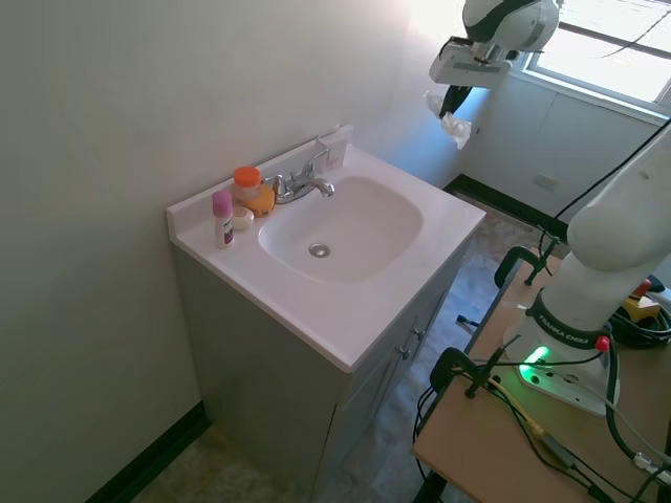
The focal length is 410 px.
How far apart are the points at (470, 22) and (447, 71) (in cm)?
15.7
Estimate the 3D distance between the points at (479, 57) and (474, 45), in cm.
3.1
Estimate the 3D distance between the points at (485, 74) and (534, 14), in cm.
21.5
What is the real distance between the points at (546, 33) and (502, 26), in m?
0.10
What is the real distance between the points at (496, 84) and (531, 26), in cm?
24.0
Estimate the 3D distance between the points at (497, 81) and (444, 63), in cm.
17.7
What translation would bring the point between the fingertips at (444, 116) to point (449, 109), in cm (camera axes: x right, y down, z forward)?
0.5, -0.9, -2.8
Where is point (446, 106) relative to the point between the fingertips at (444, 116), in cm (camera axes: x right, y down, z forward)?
-0.3, -1.6, -2.9
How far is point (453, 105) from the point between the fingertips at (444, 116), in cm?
4.0
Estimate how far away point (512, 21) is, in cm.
71.9
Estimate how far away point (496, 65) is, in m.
0.93
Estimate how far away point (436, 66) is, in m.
0.89
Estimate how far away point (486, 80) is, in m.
0.95
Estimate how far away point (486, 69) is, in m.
0.93
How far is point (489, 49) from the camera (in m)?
0.86
